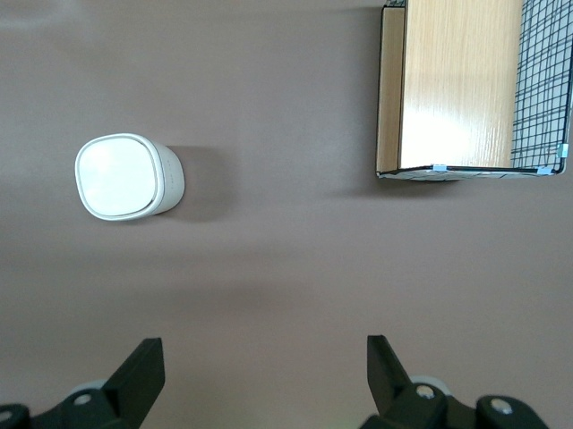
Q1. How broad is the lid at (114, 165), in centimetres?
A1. Something like 12.2 cm.

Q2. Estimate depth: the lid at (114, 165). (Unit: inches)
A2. Roughly 20.5 in.

